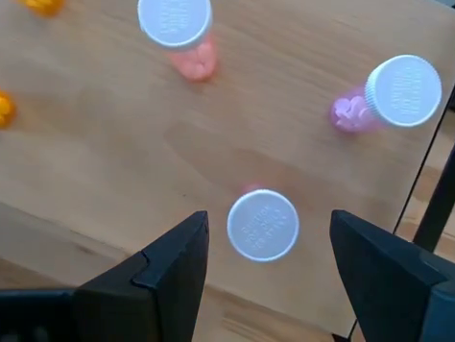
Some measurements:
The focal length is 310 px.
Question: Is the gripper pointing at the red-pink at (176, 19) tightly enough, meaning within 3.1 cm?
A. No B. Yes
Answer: A.

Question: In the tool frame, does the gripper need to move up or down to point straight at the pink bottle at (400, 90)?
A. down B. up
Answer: B.

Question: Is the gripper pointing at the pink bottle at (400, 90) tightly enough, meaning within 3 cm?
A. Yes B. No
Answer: B.

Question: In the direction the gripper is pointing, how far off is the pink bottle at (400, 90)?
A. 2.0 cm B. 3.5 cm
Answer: A.

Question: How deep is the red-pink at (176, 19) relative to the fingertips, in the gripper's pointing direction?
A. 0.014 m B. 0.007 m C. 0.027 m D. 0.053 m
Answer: C.

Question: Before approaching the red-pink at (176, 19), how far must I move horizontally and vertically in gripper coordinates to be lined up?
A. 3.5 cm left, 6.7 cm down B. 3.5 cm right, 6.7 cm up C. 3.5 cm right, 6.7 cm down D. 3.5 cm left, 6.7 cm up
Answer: D.

